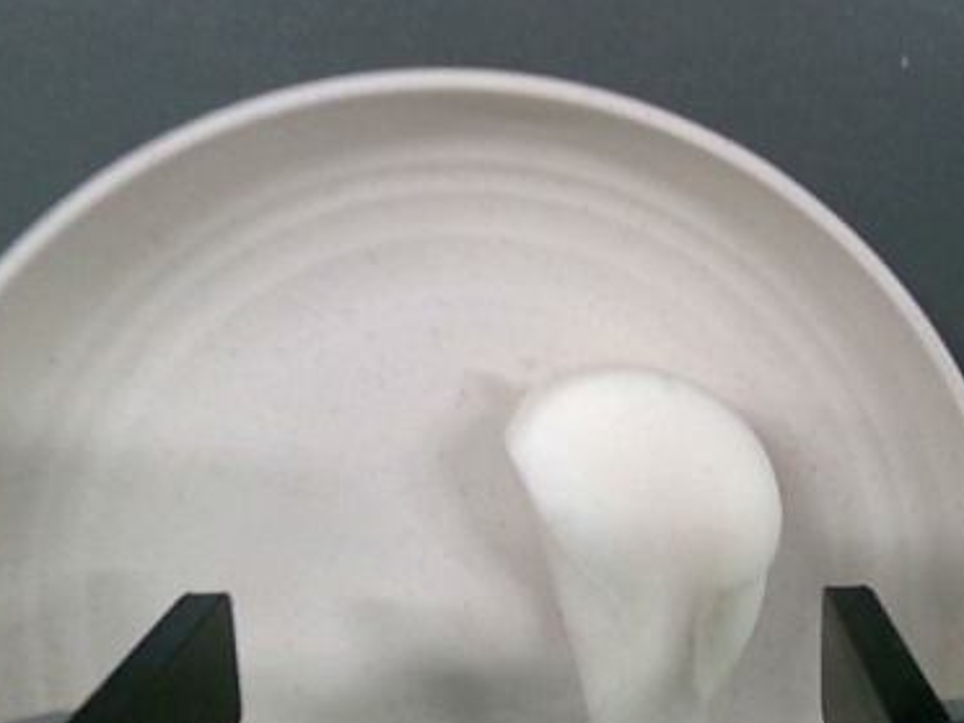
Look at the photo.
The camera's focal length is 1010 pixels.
How much further along its pointing direction must the tool tip go to reach the level of the bun at pixel [643, 558] (centimetres)? Round it.
=> Roughly 2 cm.
how far is the plate at pixel [226, 418] off the gripper centerline, left or right (centimetres)? Round it.
=> Left by 6 cm.
What two moves in the plane at right angles to the fingers would put the TCP in line with the bun at pixel [643, 558] (centimetres)? Round it.
=> Right by 2 cm; up by 1 cm.
vertical distance from gripper axis to the plate at pixel [226, 418] (gripper frame) (centimetres)? Round it.
=> Up by 3 cm.
